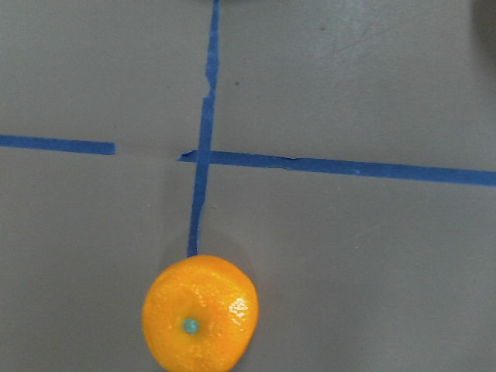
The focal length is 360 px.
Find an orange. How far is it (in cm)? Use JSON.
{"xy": [200, 308], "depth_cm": 22.4}
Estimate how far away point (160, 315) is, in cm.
22.9
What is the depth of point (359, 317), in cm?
25.2
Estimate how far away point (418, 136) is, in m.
0.253
